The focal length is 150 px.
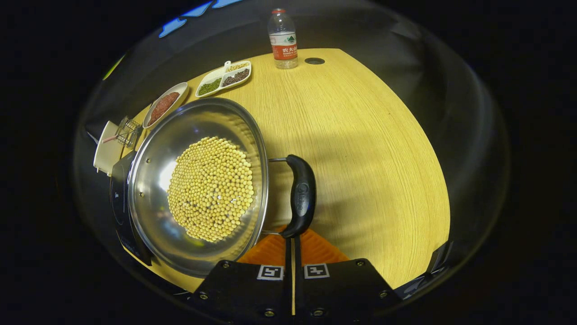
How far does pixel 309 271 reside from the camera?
0.209 ft

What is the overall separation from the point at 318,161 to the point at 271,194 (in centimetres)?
7.6

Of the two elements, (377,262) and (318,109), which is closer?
(377,262)

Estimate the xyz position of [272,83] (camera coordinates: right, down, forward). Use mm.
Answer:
(-29, -224, 259)

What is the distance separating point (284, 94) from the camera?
0.239 metres

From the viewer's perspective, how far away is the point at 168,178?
0.211 meters

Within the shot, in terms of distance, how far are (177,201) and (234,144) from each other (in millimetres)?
146

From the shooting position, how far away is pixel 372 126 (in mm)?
193

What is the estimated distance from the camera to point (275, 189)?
18.3 centimetres

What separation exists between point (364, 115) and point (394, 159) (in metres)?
0.094

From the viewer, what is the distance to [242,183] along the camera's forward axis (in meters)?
0.189

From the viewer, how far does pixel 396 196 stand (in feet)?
0.510

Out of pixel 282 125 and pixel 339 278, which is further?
pixel 282 125

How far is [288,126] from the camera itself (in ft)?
0.696

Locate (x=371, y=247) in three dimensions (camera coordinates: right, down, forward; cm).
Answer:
(10.6, 9.9, 14.1)

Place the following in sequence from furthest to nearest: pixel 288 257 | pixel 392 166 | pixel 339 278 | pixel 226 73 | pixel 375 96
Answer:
pixel 226 73 → pixel 375 96 → pixel 392 166 → pixel 288 257 → pixel 339 278

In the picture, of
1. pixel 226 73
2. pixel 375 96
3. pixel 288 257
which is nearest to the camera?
pixel 288 257

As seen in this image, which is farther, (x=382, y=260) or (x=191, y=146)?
(x=191, y=146)

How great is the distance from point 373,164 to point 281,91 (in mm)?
221

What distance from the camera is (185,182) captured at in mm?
204

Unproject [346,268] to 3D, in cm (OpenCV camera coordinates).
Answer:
(3.4, 5.9, 6.3)

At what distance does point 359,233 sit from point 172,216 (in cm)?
28.5

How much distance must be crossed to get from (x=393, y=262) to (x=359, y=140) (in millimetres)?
203
